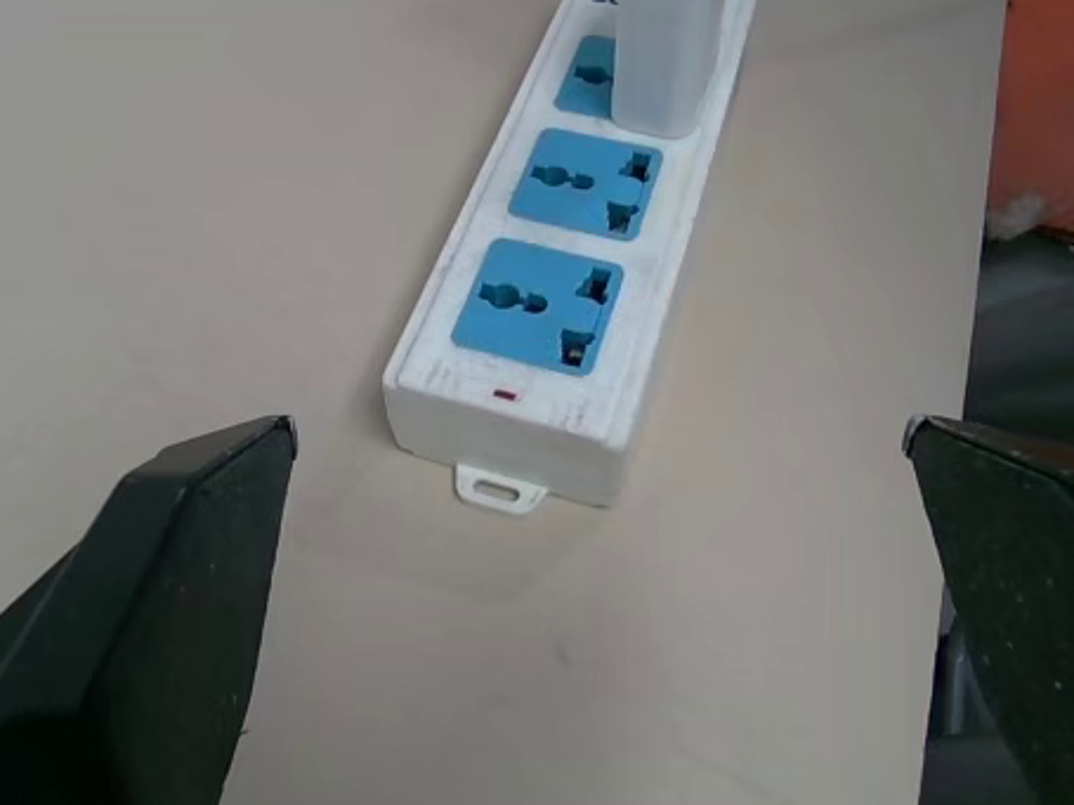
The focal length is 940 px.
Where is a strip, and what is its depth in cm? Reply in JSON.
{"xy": [555, 260], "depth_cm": 22.2}
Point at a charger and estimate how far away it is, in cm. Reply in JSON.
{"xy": [676, 12], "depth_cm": 21.6}
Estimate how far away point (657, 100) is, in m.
0.24
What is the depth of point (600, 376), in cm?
20.6
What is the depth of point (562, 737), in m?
0.20
